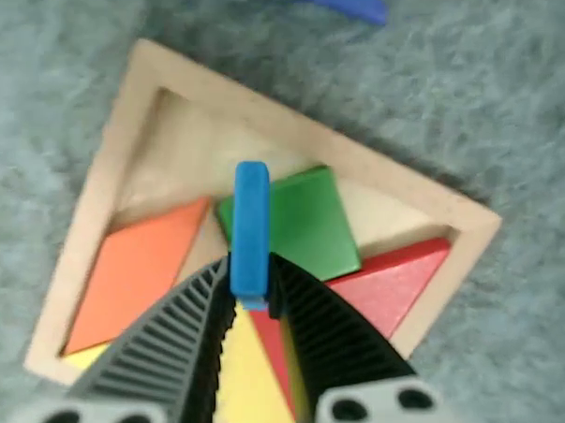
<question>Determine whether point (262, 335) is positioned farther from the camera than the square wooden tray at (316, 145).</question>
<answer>yes</answer>
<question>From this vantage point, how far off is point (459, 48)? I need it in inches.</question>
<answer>about 4.2 in</answer>
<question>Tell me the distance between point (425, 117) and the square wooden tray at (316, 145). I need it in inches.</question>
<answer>about 1.2 in</answer>
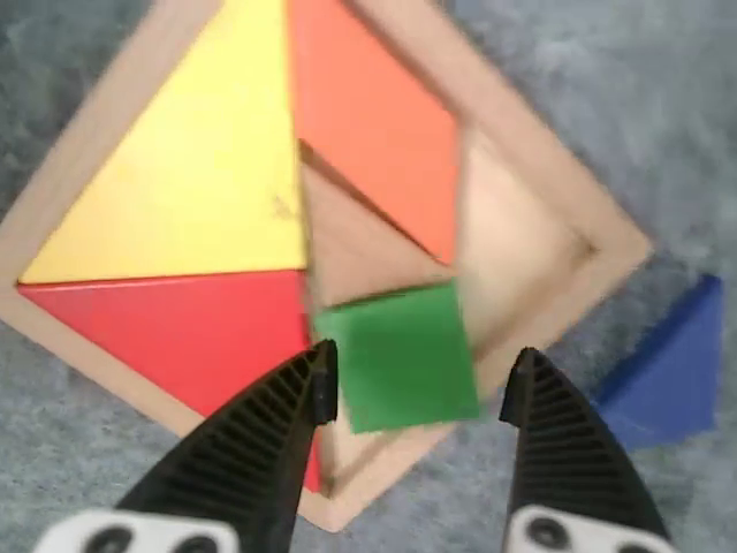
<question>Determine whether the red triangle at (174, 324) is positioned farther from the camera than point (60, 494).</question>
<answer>no</answer>
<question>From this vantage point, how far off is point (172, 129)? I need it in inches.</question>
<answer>about 5.0 in</answer>
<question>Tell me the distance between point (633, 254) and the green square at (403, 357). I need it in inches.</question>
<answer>about 2.7 in</answer>
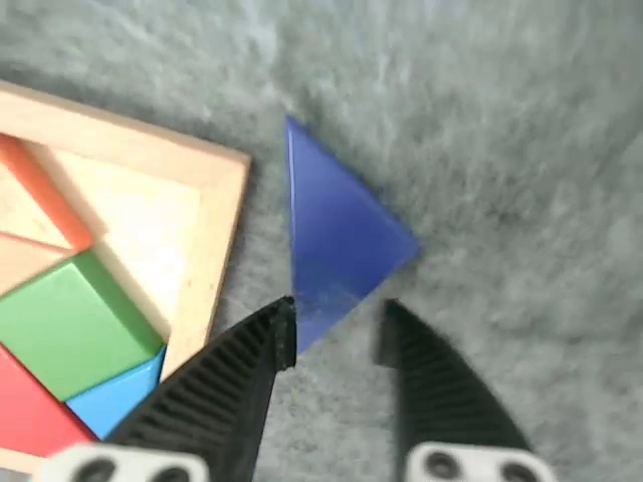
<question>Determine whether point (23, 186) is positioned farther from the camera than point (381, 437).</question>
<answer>no</answer>
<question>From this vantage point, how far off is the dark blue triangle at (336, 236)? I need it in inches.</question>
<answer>about 4.9 in</answer>
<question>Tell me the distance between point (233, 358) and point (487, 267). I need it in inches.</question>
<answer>about 3.2 in</answer>
